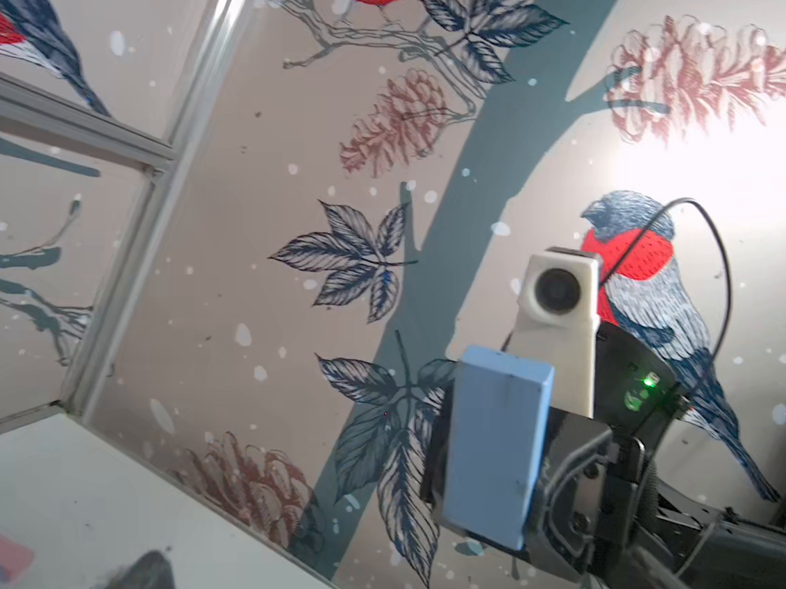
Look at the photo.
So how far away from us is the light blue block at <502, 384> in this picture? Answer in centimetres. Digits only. 14.6
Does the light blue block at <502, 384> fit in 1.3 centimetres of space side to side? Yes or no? no
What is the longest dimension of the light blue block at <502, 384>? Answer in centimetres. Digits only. 6.2
